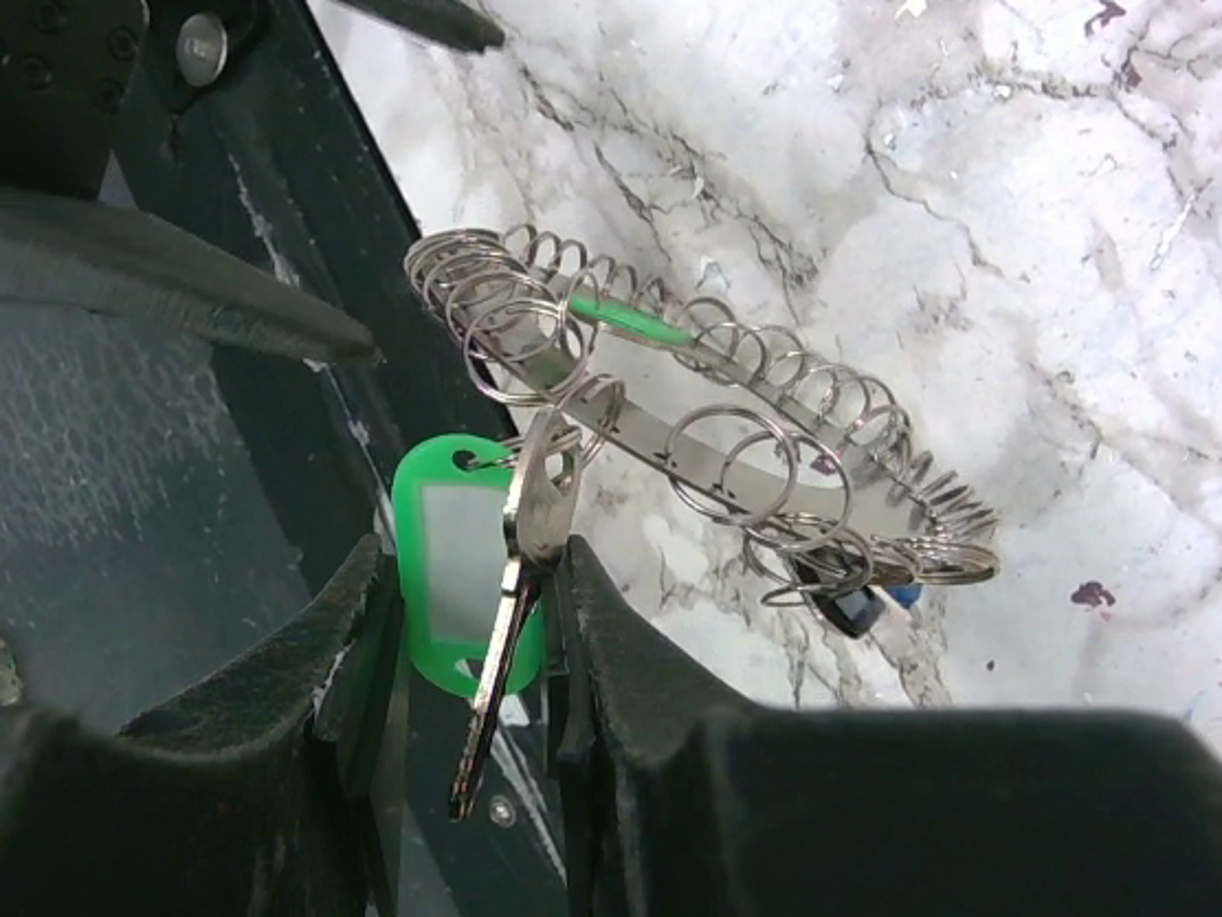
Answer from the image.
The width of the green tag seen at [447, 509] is 1.5 centimeters.
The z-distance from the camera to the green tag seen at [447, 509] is 12.2 centimeters.
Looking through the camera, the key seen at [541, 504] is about 12.5 centimeters away.
